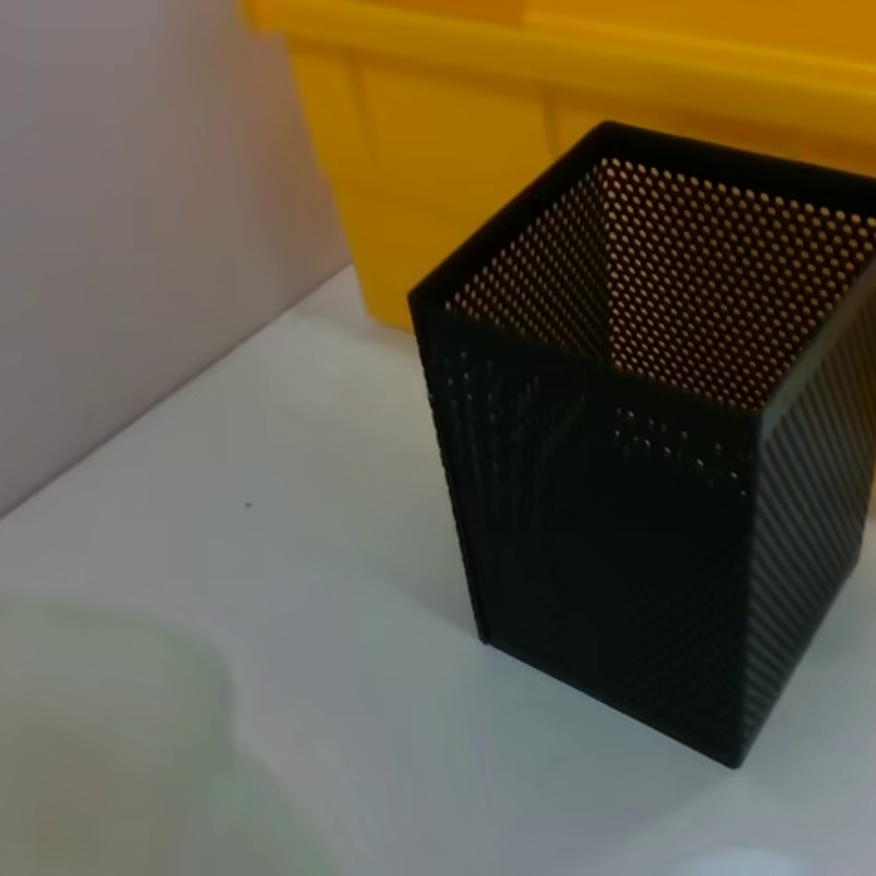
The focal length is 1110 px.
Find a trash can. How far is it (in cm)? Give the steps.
Pixel: (659, 345)
Edge pixels: (579, 686), (695, 141)
Size in the image = sqrt((695 - 579)^2 + (686 - 141)^2) = 557 px
Real size: about 13.2 cm
Depth = focal length * real size / size in the image = 1110 * 13.2 / 557 = 26.3 cm
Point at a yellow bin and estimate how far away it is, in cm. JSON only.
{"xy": [440, 101], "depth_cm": 29.8}
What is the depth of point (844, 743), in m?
0.261
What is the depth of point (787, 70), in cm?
37.6
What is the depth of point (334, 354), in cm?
38.7
